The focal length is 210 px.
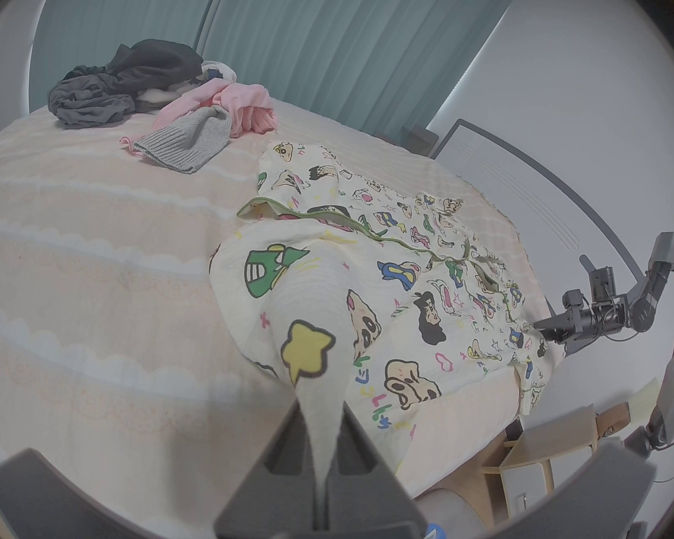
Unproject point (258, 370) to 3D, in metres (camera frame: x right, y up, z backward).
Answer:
(-0.043, -0.056, -0.103)

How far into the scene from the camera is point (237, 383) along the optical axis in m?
0.095

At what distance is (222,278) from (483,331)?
0.291m

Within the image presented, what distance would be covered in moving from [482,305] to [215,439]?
34.1cm

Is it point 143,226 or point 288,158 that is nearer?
point 143,226

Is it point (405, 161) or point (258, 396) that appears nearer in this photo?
point (258, 396)

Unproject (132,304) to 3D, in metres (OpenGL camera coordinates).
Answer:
(-0.121, -0.019, -0.090)

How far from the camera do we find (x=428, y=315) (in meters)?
0.188

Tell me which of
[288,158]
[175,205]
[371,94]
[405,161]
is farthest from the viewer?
[371,94]

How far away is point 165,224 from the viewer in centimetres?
13.8

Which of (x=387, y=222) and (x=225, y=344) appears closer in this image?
(x=225, y=344)

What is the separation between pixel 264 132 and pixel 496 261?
2.062ft

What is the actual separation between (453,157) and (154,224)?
1.631 meters

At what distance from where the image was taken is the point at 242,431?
0.081 metres

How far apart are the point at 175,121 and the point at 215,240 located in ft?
0.733

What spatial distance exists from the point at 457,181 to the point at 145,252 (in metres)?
1.057

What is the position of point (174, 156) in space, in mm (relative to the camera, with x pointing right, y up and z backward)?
(-190, 140, -191)

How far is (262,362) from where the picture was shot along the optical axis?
0.102m

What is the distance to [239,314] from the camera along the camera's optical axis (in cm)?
11.0

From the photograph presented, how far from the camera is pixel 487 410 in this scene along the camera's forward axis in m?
0.173

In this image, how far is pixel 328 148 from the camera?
50.5cm

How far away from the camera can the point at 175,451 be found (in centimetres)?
5.9

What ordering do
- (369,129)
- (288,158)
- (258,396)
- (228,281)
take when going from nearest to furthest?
(258,396) < (228,281) < (288,158) < (369,129)
